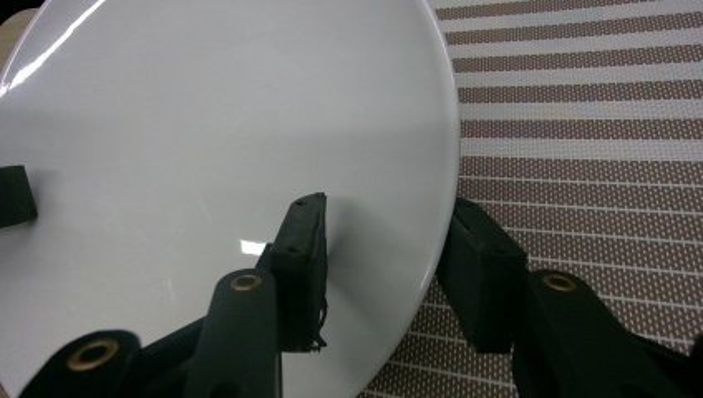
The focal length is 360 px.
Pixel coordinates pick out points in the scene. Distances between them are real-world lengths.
Query: How far off is the point at <541, 40> from the point at <88, 29>? No need to be exact. Use a full sentence.
Result: The distance separating the point at <88, 29> and the point at <541, 40> is roughly 23 cm.
Query: From the point at <115, 282>, how far is the point at <88, 171>? No need to be exact. Use a full sentence.
Result: The vector from the point at <115, 282> to the point at <88, 171> has a length of 5 cm.
Query: Is the point at <572, 68> nearer to the point the photo was taken from than the point at <88, 29>? Reply YES or NO.
Result: NO
Query: Need depth of the point at <393, 380> from the camera. No need to be exact. Use a full sentence.
Result: The range from the camera to the point at <393, 380> is 15 cm.
Query: please estimate depth for the point at <115, 282>
No need to be exact. Use a full sentence.
Result: Seen from the camera, the point at <115, 282> lies at a depth of 12 cm.
